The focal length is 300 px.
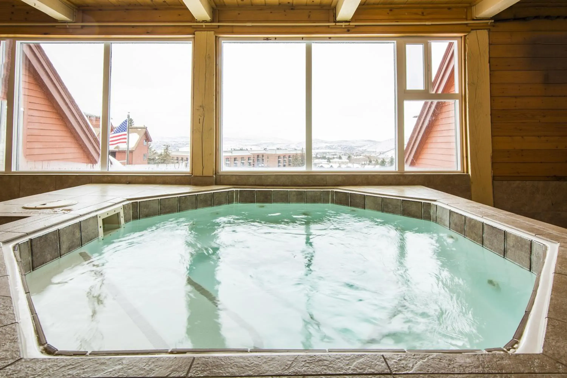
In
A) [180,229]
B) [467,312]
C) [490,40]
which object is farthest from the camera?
[490,40]

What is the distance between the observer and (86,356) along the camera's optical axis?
0.75 meters

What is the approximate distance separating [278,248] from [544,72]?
444cm

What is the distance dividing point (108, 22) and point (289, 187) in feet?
11.0

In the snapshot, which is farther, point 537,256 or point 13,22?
point 13,22

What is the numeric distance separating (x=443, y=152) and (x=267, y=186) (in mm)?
2602

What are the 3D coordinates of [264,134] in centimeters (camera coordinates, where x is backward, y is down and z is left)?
(-461, -83, 29)

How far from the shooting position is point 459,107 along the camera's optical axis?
14.0 ft

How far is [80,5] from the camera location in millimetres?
4145

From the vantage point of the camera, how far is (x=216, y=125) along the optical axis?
14.2ft

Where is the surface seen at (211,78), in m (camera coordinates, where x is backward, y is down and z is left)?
(-4.25, -1.54, 1.01)

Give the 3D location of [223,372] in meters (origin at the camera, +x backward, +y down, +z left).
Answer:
(-0.65, 0.39, 0.13)

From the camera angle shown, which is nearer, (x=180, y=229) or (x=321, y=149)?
(x=180, y=229)

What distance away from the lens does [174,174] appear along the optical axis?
430 centimetres

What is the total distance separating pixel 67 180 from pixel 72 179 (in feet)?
0.24

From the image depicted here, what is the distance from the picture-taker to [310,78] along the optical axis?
443 cm

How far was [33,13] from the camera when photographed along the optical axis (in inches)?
165

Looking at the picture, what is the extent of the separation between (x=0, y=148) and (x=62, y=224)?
357 centimetres

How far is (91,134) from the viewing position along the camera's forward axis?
4.43 m

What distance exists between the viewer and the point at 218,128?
14.3 ft

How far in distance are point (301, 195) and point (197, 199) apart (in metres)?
1.28

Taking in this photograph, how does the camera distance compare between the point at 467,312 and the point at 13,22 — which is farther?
the point at 13,22

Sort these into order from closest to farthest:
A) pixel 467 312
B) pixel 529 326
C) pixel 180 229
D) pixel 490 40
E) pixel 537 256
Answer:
1. pixel 529 326
2. pixel 467 312
3. pixel 537 256
4. pixel 180 229
5. pixel 490 40
